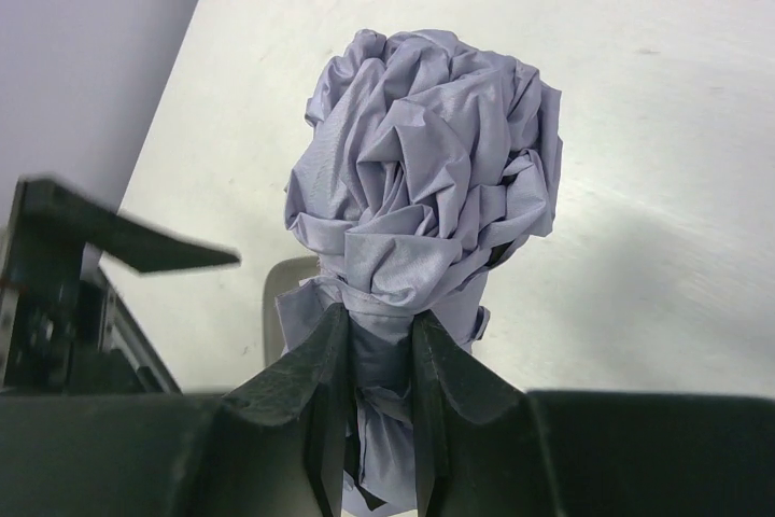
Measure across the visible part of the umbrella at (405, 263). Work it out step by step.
Actual size ≈ 13.6 cm
Endpoints: (351, 487), (460, 41)
Size in the image = √((460 − 351)² + (487 − 41)²) = 459 px
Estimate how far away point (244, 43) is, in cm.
54.9
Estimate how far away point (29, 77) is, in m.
0.58
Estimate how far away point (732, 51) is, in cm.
27.0
